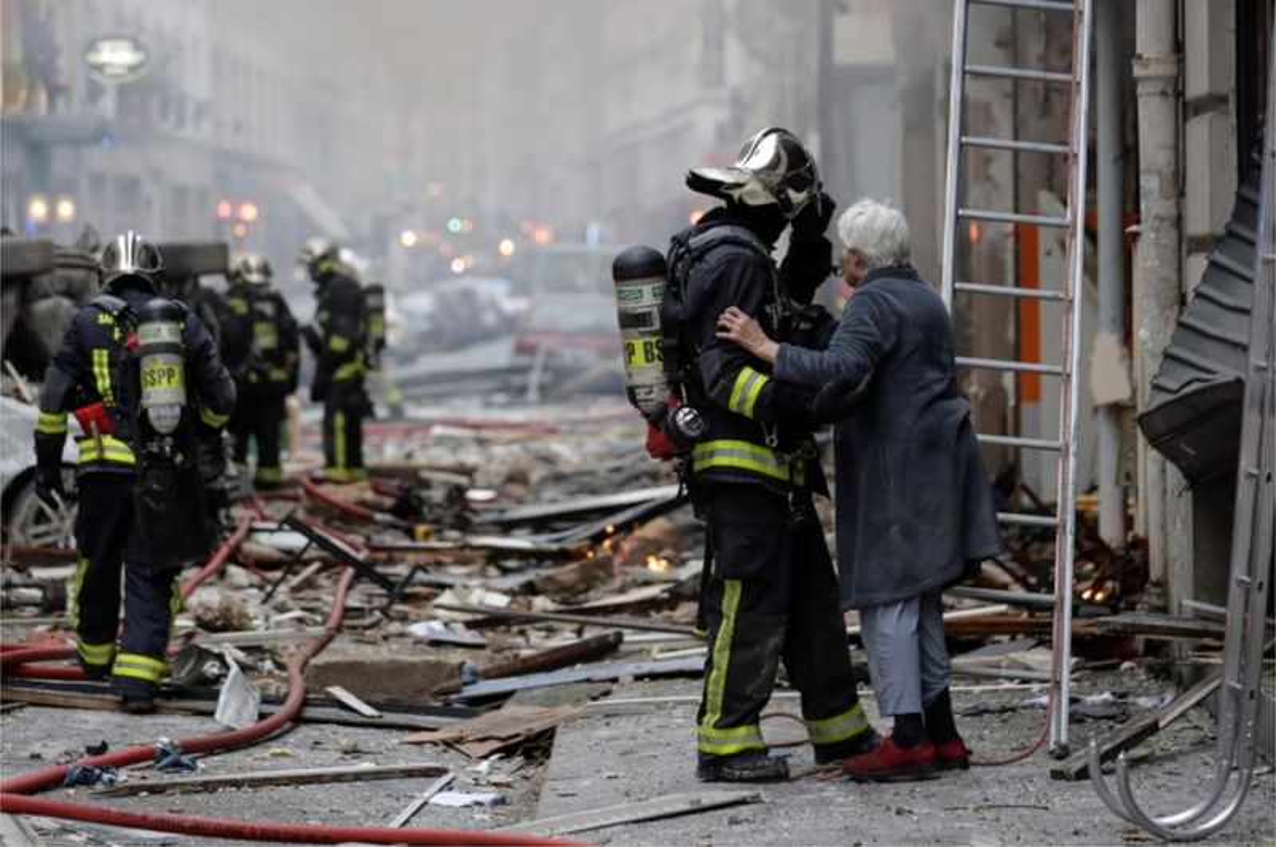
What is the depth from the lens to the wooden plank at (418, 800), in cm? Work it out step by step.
Opposite edges: (392, 827), (452, 771)
Real size across the view ~ 24.9 cm
Apparent size = sqrt((452 - 392)**2 + (827 - 771)**2) = 82 px
Focal length ~ 3460 px
Depth = focal length * real size / apparent size = 3460 * 24.9 / 82 = 1050.7 cm
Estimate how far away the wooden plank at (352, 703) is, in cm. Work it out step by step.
Opposite edges: (327, 687), (376, 717)
Real size across the view ~ 21.8 cm
Apparent size = sqrt((376 - 327)**2 + (717 - 687)**2) = 57 px
Depth = focal length * real size / apparent size = 3460 * 21.8 / 57 = 1323.3 cm
